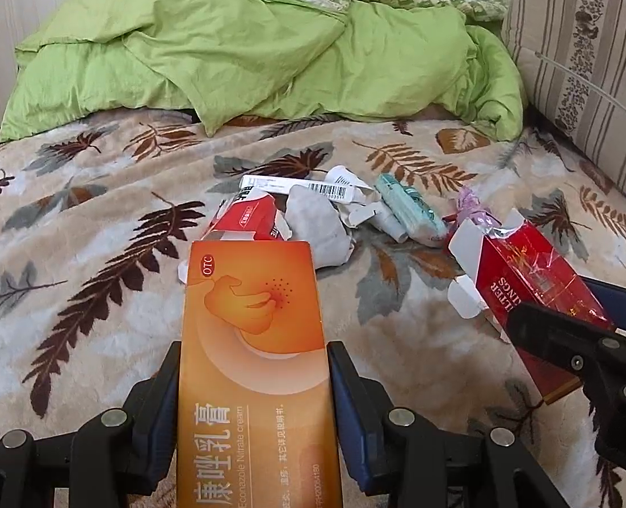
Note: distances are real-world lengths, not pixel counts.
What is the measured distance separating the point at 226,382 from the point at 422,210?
9.35 inches

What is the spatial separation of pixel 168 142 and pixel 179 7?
0.25m

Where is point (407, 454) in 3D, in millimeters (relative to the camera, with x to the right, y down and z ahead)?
(23, 44, 67)

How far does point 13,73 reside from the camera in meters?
0.60

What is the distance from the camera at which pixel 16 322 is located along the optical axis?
182mm

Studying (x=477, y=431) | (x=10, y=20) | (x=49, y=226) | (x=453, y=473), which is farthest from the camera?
(x=10, y=20)

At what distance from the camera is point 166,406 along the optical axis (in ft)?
0.26

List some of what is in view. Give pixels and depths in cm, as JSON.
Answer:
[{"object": "orange medicine box", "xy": [257, 337], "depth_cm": 10.5}]

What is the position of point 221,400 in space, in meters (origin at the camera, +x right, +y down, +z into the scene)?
(-0.025, 0.041, 0.089)

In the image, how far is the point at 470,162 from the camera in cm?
46.6

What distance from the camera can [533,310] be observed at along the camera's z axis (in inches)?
4.47

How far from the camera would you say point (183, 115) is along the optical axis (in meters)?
0.51

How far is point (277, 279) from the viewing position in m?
0.12

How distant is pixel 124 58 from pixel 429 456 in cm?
61.8

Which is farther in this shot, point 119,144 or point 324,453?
point 119,144

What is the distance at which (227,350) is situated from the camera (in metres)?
0.10

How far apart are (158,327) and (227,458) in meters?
0.15

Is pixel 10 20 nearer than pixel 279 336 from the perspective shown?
No
